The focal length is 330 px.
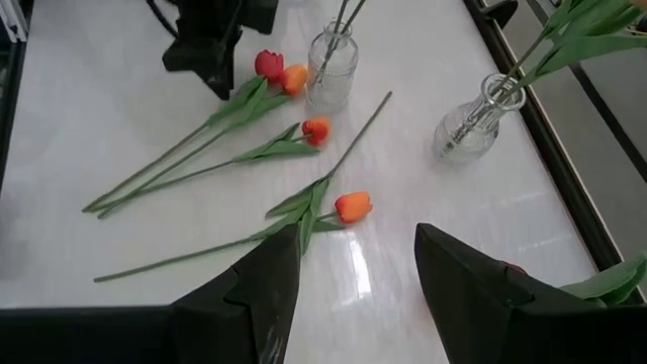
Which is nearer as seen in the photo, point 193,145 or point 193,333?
point 193,333

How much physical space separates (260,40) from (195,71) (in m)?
0.226

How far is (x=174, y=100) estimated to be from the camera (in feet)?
1.515

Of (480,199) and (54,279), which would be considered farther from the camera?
(480,199)

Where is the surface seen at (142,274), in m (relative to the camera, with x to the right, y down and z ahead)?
(-0.209, 0.102, 0.366)

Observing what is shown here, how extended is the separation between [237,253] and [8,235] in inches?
10.14

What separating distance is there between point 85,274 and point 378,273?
13.06 inches

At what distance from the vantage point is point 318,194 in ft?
1.343

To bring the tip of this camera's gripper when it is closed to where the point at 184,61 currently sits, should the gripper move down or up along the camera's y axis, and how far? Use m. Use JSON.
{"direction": "up", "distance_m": 0.141}

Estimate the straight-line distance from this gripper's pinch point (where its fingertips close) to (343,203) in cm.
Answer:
28.6

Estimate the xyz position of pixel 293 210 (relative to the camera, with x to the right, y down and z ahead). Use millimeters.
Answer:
(-42, 33, 404)

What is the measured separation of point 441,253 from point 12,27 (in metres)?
0.660

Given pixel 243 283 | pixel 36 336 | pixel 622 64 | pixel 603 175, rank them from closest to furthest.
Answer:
pixel 36 336, pixel 243 283, pixel 603 175, pixel 622 64

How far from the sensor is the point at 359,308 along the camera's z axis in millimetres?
376

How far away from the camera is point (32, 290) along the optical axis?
0.349 metres

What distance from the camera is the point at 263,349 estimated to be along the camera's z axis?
0.066 meters

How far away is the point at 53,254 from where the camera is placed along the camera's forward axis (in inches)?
14.38

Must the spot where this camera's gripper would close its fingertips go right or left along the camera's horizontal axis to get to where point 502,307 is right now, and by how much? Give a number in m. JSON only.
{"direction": "right", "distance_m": 0.022}

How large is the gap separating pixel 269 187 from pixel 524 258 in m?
0.342

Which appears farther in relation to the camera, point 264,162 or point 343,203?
point 264,162

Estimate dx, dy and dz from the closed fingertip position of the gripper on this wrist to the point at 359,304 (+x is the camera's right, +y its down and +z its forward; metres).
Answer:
(0.026, 0.121, 0.269)

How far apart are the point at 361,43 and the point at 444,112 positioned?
0.587 feet

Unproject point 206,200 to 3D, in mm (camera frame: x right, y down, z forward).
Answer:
(-151, 21, 408)

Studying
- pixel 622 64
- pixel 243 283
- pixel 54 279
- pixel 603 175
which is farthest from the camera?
pixel 622 64

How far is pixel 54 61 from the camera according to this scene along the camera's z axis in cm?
46.9

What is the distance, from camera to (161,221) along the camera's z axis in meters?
0.392

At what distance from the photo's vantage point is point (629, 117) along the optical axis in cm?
172.2
